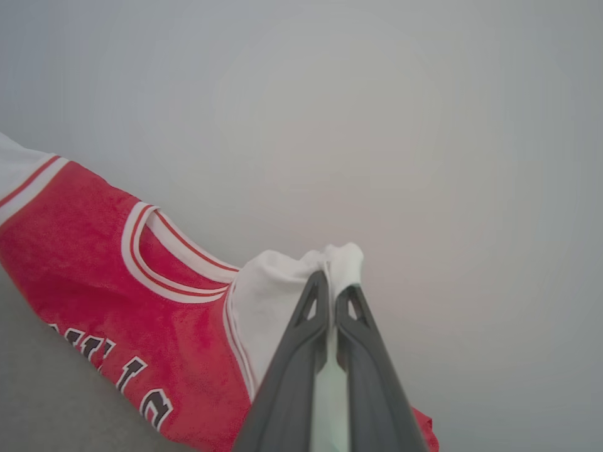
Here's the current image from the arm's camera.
### Which of pixel [268, 58] or pixel [579, 104] is the shorter distance from the camera?
pixel [579, 104]

### What's the depth to pixel [411, 184]?
32.4 cm

### What's the 3D distance pixel [548, 413] to pixel [268, 58]?
49.7 cm

### Estimate the camera's range to pixel [548, 413].
30.6 cm

### Tell me how far into the scene pixel [387, 287] sits, measured from the camera.
34.7 cm

### Say the depth of pixel [355, 97].
33.2 cm

### How far away from the viewer does pixel [595, 407] sit?
28.1 cm

